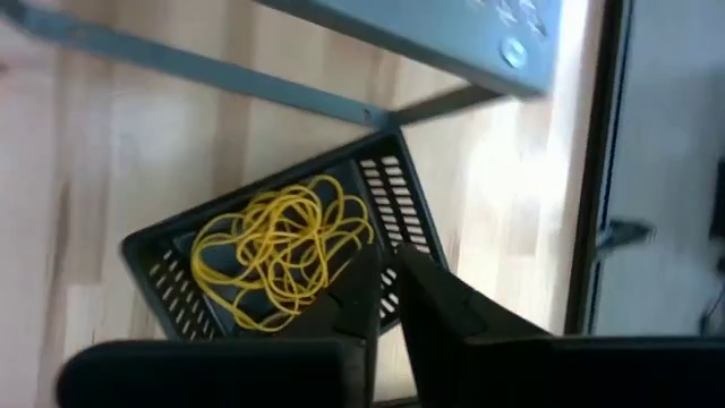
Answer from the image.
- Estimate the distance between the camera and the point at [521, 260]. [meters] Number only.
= 0.338
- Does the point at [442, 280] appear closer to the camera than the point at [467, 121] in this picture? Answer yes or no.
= Yes.
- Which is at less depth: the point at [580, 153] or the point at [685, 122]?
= point at [580, 153]
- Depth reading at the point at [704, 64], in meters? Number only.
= 0.423
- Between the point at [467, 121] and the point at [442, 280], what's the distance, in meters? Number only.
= 0.245
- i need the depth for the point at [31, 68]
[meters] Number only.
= 0.189
